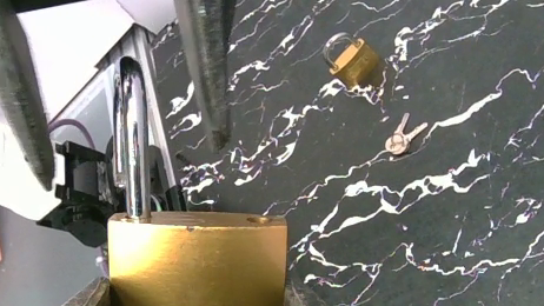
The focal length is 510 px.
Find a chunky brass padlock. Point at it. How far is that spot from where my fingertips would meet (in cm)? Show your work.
Where the fingertips would meet: at (199, 289), depth ≈ 14.9 cm
Chunky brass padlock: at (196, 261), depth ≈ 13.2 cm
Forward = object depth - fingertip depth = 13.2 - 14.9 = -1.7 cm
Right of the fingertips ≈ 0.0 cm
Down from the fingertips ≈ -0.9 cm
Distance = √(forward² + right² + down²) = √((-1.7)² + 0.0² + (-0.9)²) = 1.9 cm
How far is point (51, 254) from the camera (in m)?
0.75
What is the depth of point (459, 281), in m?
0.36
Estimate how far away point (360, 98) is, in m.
0.45
